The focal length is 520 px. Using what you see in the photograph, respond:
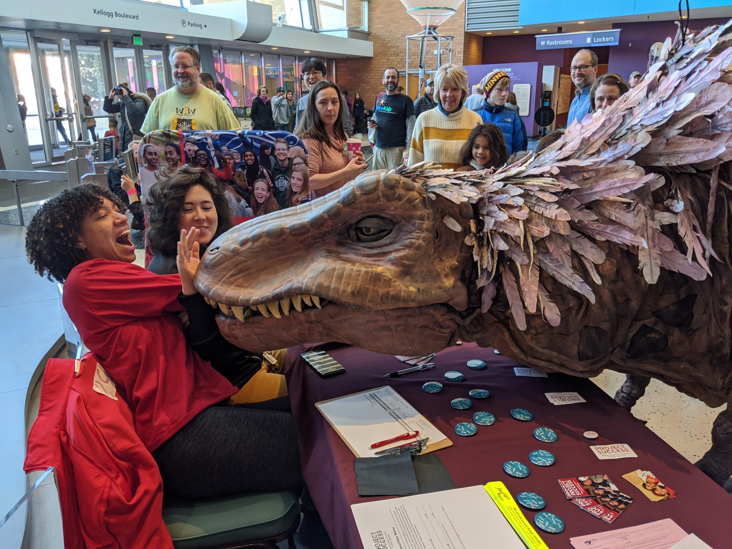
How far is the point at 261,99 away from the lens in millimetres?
9828

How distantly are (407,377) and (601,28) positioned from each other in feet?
45.9

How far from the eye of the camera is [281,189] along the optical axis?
2938 mm

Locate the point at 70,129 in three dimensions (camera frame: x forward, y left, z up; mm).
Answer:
(11047, 6250, 3063)

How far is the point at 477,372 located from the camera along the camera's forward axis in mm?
1888

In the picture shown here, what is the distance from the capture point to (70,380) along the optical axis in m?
1.52

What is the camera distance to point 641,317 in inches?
58.4

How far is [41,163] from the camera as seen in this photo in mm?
10875

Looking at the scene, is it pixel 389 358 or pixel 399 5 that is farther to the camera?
pixel 399 5

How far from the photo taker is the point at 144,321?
1.75 m

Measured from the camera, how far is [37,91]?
10.2 meters

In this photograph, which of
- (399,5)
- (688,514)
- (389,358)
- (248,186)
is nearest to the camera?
(688,514)

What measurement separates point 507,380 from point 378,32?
19.6 meters

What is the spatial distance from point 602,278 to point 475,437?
568mm

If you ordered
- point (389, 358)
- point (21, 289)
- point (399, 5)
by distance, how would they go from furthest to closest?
point (399, 5) → point (21, 289) → point (389, 358)

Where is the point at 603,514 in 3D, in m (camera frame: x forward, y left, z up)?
(1.19, -0.54, -0.55)

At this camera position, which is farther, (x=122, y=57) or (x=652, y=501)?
(x=122, y=57)

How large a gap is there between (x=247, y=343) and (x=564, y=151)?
110 centimetres

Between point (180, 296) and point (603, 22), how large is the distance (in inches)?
532

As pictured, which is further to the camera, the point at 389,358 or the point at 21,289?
the point at 21,289

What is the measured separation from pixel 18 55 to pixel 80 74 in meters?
1.07

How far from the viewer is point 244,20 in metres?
12.8

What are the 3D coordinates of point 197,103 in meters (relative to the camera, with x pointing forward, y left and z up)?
(3.62, 1.17, 1.18)
